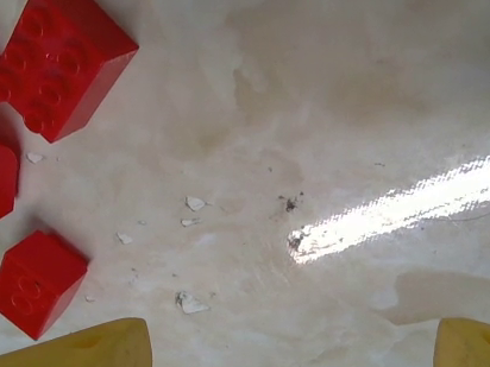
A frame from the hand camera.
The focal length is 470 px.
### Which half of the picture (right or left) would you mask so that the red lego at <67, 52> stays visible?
right

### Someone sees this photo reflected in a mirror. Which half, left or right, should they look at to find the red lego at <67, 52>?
right

